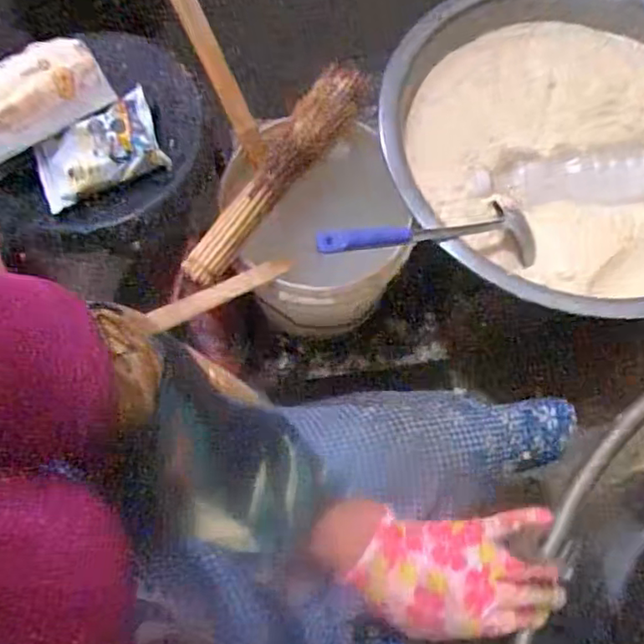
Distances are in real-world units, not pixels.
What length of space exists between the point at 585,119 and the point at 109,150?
666mm

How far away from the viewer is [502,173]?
32.84 inches

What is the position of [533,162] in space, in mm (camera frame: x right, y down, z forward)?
(300, -226, 836)

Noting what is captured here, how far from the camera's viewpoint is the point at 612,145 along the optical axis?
852 mm

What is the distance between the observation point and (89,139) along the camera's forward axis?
25.46 inches

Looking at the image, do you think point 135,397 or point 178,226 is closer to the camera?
point 135,397

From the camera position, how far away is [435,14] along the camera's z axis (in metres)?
0.852

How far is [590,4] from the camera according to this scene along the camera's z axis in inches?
35.65

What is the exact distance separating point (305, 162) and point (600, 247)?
41.8 cm

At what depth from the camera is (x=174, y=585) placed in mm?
409

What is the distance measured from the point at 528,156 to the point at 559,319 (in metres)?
0.251

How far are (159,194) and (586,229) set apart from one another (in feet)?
1.867

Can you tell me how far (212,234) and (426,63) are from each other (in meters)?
0.424

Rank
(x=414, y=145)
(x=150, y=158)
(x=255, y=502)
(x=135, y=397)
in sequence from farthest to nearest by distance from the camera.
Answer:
(x=414, y=145) > (x=150, y=158) > (x=255, y=502) > (x=135, y=397)

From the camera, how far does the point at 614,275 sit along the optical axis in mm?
789

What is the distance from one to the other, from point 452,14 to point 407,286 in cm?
40.6

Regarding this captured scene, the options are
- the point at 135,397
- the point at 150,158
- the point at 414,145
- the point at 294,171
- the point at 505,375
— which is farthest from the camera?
the point at 505,375

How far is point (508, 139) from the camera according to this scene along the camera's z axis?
2.784ft

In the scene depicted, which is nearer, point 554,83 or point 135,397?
point 135,397

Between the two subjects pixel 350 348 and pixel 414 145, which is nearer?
pixel 414 145

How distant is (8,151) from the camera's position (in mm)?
643

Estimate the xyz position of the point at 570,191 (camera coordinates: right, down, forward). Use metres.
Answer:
(0.349, -0.182, 0.827)

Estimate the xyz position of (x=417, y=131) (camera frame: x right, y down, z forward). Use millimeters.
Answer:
(138, -273, 847)
